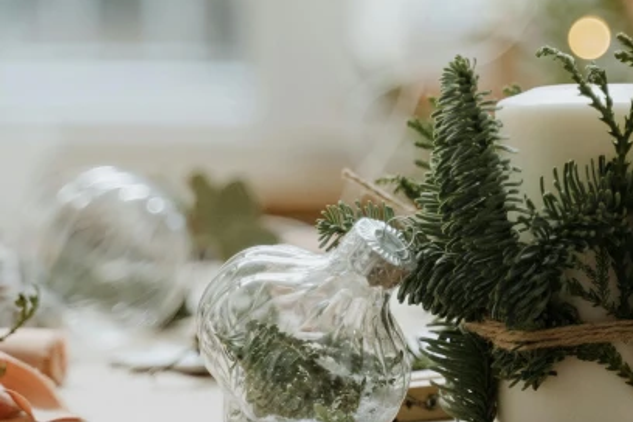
Measured in 3D, the distance from the twine tied around candle at (x=562, y=334) to the clear glass ornament at (x=309, y=338) is 9.9 centimeters.
The pine sprig at (x=464, y=204) appears at a camera distance of 84.5 centimeters.
The z-distance from the camera to the spot at (x=565, y=190) is 83.9 centimeters.
distance from the pine sprig at (x=464, y=204) to the white pillar candle at (x=584, y=382) is roughly 8.2 centimeters
Measured from the camera, the clear glass ornament at (x=309, y=338) is 85.1 centimeters away.
The white pillar candle at (x=584, y=382) lies at roughly 83.8 centimeters from the camera.
